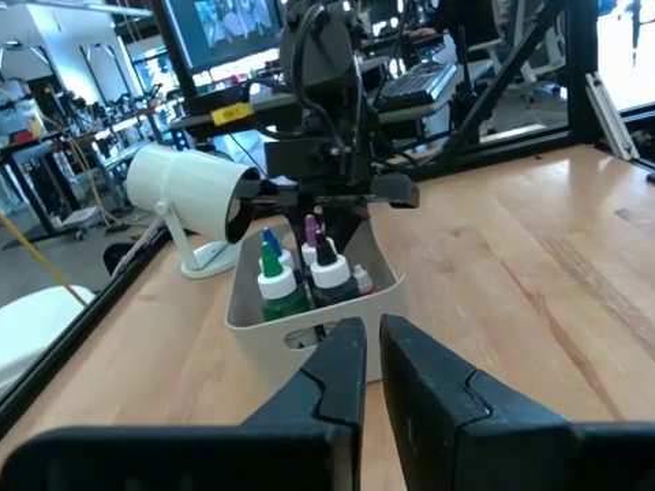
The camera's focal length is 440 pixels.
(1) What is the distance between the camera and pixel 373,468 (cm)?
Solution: Looks like 28.1 cm.
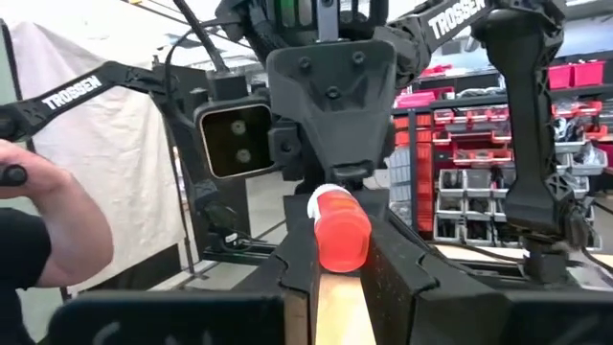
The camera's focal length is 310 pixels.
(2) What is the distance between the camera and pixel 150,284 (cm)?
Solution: Looks like 224.5 cm.
